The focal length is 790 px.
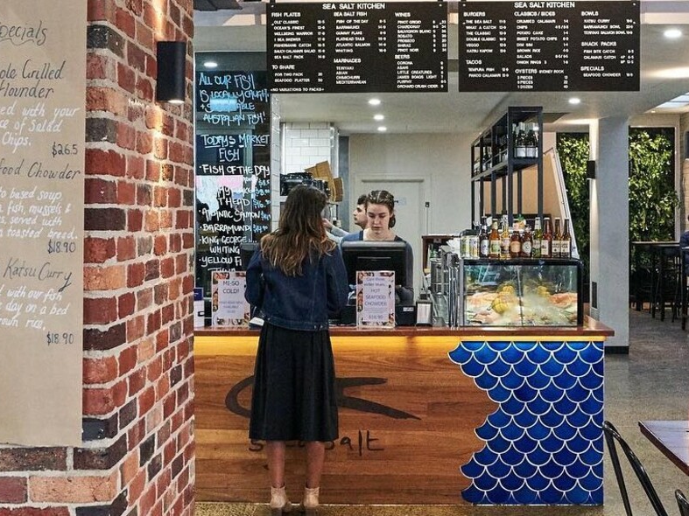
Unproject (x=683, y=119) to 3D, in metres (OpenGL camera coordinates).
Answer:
(5.32, 2.18, -12.35)

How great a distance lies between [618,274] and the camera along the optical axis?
8724 mm

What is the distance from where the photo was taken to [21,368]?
198 centimetres

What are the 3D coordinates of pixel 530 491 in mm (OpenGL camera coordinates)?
(993, -1252, -4213)

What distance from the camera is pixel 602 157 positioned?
347 inches

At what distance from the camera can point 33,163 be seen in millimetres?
1970

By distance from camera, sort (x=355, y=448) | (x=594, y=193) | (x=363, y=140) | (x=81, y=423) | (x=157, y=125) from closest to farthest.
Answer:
1. (x=81, y=423)
2. (x=157, y=125)
3. (x=355, y=448)
4. (x=594, y=193)
5. (x=363, y=140)

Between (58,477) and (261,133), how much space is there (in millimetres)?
4052

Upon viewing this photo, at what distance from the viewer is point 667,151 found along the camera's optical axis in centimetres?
1241

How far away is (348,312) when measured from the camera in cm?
437

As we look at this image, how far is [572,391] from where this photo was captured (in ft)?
13.7

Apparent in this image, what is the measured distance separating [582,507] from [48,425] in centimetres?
312

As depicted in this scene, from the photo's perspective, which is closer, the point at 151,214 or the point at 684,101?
the point at 151,214

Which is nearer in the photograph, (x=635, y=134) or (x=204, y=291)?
(x=204, y=291)

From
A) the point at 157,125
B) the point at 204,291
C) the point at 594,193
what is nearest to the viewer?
the point at 157,125

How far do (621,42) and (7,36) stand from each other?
3.61m

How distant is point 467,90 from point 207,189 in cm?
212

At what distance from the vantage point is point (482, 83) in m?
4.58

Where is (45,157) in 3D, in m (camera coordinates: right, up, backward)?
(-0.74, 0.25, -1.96)

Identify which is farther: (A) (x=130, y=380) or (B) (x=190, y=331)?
(B) (x=190, y=331)

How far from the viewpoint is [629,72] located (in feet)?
14.9

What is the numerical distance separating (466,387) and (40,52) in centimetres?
291

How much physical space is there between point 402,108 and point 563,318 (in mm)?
4794
